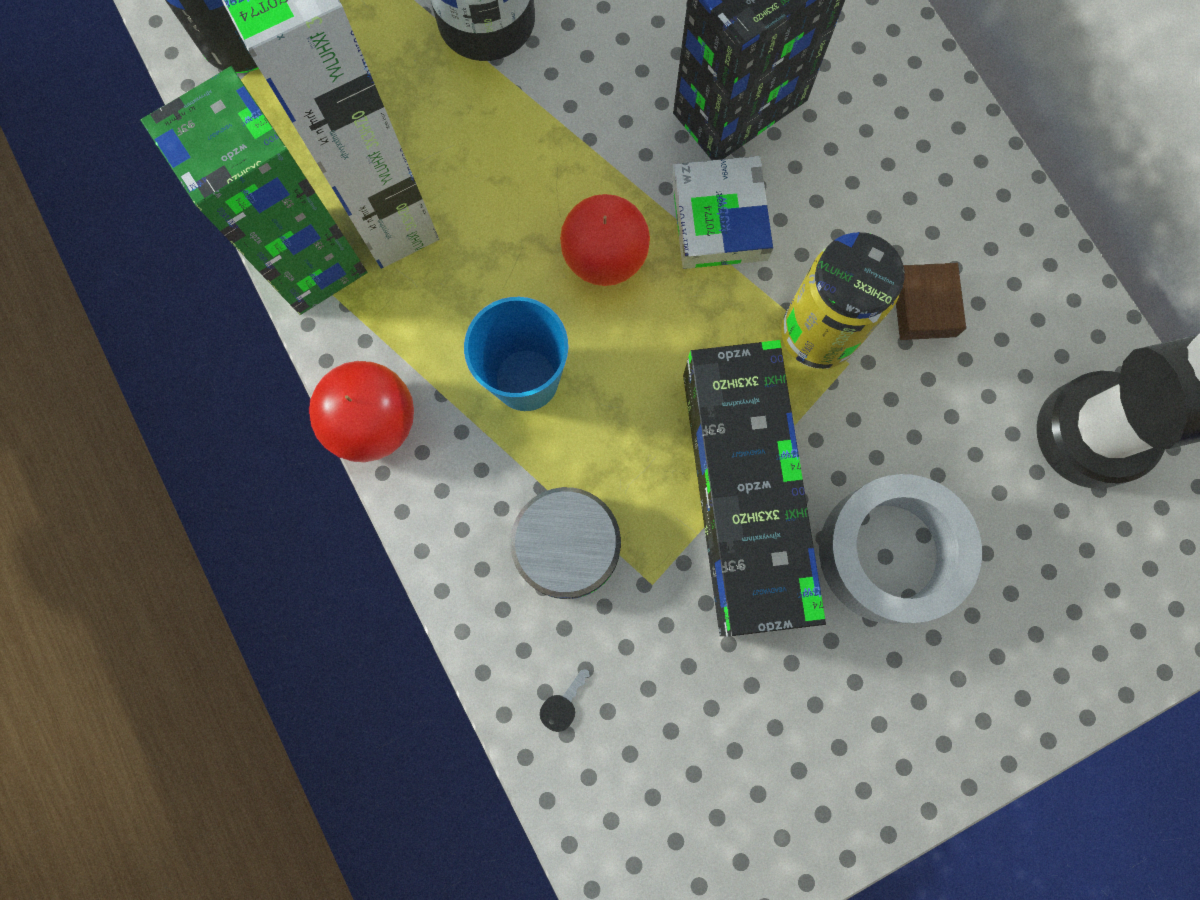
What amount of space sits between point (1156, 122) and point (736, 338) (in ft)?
1.182

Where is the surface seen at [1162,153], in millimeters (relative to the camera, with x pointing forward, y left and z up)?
(753, -441, 233)

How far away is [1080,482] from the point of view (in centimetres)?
76.2

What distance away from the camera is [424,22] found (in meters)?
0.857

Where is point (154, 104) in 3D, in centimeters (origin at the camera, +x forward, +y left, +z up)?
(150.3, 69.8, 54.1)

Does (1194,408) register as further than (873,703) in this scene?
No

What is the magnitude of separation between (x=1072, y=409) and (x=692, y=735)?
1.280ft

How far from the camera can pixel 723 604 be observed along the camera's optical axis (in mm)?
704

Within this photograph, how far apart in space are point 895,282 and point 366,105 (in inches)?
14.56

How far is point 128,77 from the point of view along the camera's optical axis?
1512 mm

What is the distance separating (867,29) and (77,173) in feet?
4.001

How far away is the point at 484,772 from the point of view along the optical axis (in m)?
1.308

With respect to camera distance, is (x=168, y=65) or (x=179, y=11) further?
(x=168, y=65)

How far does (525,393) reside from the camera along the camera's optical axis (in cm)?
69.6

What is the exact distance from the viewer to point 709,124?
0.788m

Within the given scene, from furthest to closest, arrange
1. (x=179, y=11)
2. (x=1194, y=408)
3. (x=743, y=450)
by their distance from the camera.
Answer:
(x=179, y=11), (x=743, y=450), (x=1194, y=408)

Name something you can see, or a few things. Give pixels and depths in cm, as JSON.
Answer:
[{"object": "key", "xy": [562, 706], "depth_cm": 73.9}, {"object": "box", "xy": [751, 490], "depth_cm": 70.2}]

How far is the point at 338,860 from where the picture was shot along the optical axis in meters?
1.287
